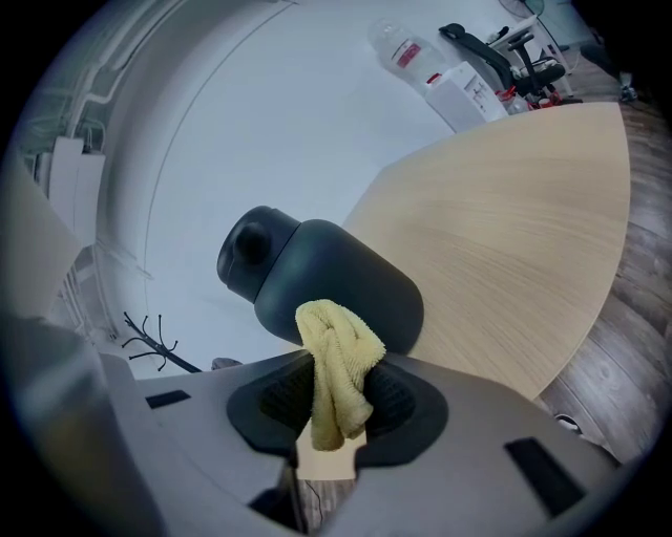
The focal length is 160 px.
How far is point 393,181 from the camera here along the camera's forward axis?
57.4 centimetres

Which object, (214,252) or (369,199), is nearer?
(369,199)

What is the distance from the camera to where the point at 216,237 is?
39.00 inches

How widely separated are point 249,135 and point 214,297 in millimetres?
1273

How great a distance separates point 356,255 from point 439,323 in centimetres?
12.3

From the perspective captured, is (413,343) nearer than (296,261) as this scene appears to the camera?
No

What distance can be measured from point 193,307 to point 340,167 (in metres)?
1.757

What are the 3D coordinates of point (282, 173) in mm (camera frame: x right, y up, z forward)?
(-344, 609, 868)

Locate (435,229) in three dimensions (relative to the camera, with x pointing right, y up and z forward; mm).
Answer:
(163, 73, 243)

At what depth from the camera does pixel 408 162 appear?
0.533 metres

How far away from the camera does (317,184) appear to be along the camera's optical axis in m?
0.909

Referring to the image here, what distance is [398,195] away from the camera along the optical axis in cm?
45.6

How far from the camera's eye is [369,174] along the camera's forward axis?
900mm

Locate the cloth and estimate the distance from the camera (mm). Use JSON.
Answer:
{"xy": [336, 358], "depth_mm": 93}

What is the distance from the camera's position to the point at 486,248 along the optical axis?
14.5cm

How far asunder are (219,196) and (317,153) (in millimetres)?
710

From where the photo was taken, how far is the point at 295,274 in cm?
12.1

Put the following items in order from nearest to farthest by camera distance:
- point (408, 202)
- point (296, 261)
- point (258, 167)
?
1. point (296, 261)
2. point (408, 202)
3. point (258, 167)
